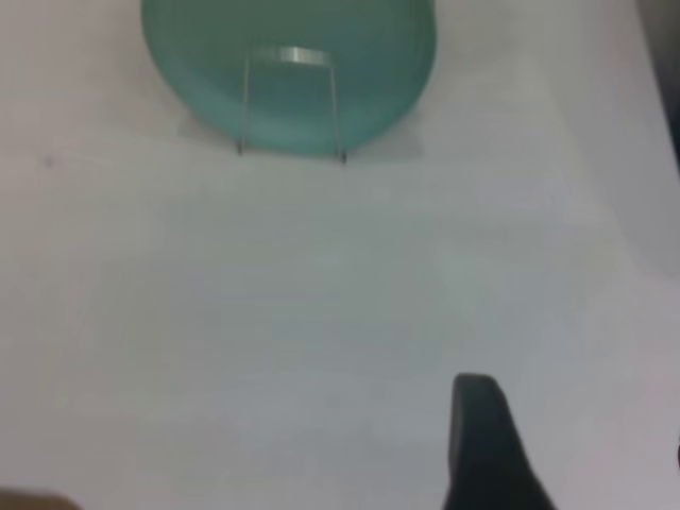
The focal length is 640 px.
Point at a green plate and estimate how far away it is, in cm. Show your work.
Pixel: (220, 50)
Edges: (165, 77), (427, 77)
Size in the image = 427 − 165 = 262 px
True size ≈ 21.0 cm
Distance = focal length × true size / size in the image = 640 × 21.0 / 262 = 51.3 cm
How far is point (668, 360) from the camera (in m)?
0.461
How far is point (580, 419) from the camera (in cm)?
43.7
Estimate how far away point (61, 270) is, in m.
0.469
